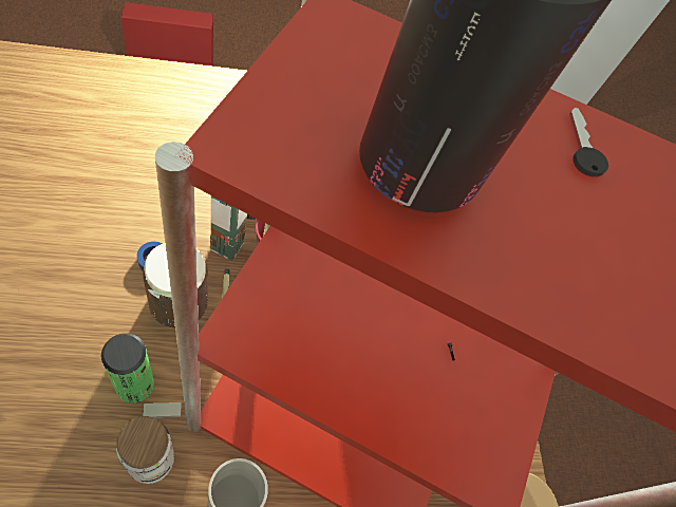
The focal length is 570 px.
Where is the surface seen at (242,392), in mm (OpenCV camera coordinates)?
(-135, 196, 793)

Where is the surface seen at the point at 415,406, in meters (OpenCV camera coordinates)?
(0.073, 0.144, 0.540)

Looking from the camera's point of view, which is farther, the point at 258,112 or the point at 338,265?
the point at 338,265

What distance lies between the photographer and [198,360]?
53.6cm

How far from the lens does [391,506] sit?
0.759 meters

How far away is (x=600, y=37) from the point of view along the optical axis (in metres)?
1.978

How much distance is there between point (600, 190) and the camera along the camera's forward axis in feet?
1.086

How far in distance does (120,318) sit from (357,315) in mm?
428

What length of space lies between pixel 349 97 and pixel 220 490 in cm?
59.4

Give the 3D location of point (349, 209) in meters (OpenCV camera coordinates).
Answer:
(0.005, -0.022, 0.290)

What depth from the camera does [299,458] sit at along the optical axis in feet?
2.507

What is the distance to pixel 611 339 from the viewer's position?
28.2 cm

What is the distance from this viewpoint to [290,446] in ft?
2.527

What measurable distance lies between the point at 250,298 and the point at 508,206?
1.031ft

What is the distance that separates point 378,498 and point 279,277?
14.56 inches

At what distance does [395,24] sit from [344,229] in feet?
0.546

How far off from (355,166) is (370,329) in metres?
0.293

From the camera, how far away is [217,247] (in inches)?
35.39

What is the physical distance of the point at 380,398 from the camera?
0.537m
